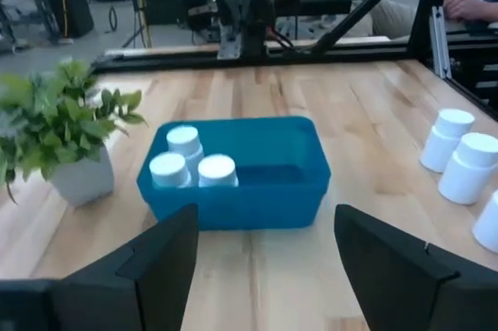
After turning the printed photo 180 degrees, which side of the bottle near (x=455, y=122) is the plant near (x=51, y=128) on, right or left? right
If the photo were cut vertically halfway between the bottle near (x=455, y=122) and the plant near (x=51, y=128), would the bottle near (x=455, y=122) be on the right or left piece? right
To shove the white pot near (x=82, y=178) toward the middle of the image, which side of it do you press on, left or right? left
